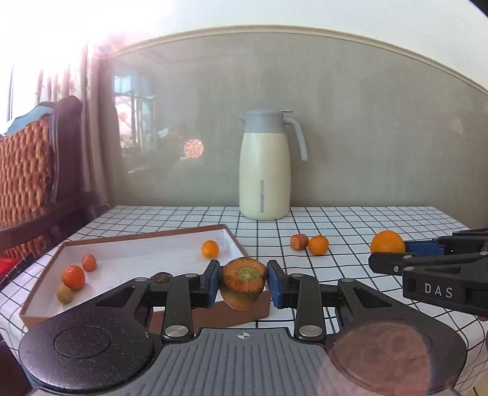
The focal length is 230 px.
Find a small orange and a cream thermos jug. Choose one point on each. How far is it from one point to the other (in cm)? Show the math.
Small orange: pixel (318, 244), depth ~ 39.4 cm
Cream thermos jug: pixel (264, 166), depth ~ 52.5 cm
Offset across the image ~ 18.5 cm
Depth offset = 52.5 - 39.4 = 13.1 cm
Total distance = sqrt(offset across the image**2 + depth offset**2) = sqrt(18.5**2 + 13.1**2) = 22.7 cm
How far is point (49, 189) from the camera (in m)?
0.508
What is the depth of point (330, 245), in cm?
43.6
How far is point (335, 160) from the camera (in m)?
0.642
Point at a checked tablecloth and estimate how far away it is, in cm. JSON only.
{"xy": [351, 225], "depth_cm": 52.6}
